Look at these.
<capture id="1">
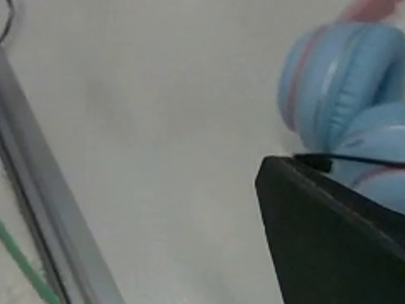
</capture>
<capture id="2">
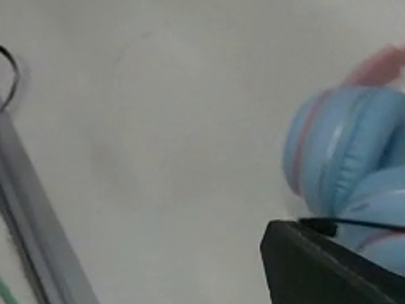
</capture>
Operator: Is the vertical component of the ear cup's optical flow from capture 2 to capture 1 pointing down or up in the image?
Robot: up
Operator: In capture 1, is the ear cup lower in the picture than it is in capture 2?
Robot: no
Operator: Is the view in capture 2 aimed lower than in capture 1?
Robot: no
